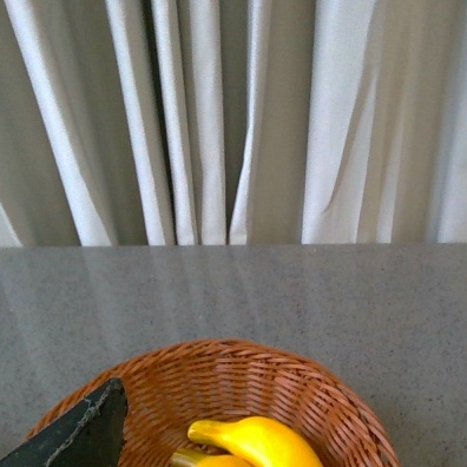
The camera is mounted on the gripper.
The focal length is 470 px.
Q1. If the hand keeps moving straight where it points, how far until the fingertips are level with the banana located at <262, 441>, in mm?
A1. 147 millimetres.

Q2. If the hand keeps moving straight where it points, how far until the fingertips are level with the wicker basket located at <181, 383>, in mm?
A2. 205 millimetres.

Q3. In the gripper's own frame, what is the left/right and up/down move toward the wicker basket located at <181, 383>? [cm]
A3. 8.8 centimetres to the left / 17.9 centimetres down.

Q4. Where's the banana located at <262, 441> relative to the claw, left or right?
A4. Left.

